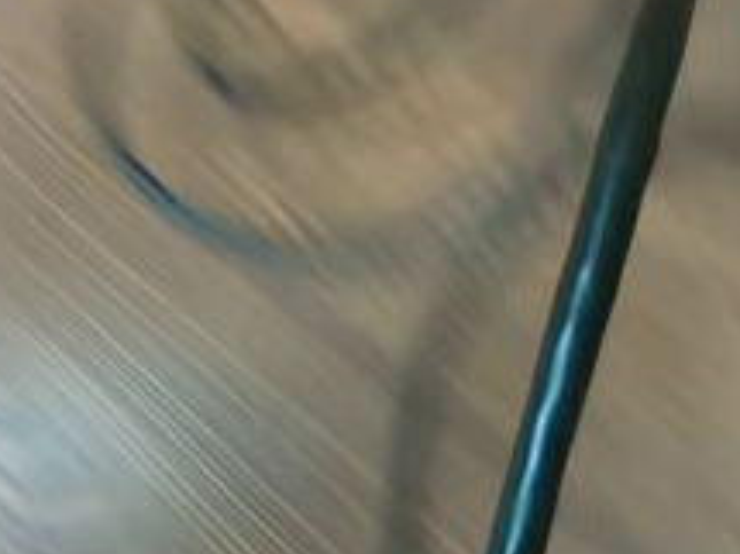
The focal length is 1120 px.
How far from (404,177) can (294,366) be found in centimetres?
5.7

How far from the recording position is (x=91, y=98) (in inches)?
14.29

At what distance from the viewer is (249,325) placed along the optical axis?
0.30 meters

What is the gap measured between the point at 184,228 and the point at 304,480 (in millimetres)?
86

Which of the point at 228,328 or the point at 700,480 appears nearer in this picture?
the point at 700,480

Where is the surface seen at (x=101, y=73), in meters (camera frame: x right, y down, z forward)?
(-0.081, -0.061, 0.361)

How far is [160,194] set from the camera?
33.6cm

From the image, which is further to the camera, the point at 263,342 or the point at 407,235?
the point at 263,342

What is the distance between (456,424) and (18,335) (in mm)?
177

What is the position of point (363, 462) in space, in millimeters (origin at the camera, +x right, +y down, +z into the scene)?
(-1, 46, 272)

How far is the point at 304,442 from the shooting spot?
0.937 feet

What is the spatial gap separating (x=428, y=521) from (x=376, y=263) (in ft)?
0.21

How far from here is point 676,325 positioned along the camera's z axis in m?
0.22

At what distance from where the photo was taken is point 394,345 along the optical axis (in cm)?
27.1

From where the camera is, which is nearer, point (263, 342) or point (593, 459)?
point (593, 459)

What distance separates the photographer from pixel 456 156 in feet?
0.87

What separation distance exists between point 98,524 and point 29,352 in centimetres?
6.6

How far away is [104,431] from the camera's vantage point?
0.34 m

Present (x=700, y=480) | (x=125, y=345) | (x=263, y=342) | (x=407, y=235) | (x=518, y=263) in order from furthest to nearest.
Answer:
(x=125, y=345)
(x=263, y=342)
(x=407, y=235)
(x=518, y=263)
(x=700, y=480)

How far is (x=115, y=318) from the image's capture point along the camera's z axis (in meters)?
0.34

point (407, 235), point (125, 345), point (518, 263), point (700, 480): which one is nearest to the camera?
point (700, 480)

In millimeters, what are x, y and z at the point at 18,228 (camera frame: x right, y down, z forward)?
(-112, -15, 380)

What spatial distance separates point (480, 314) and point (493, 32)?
66mm
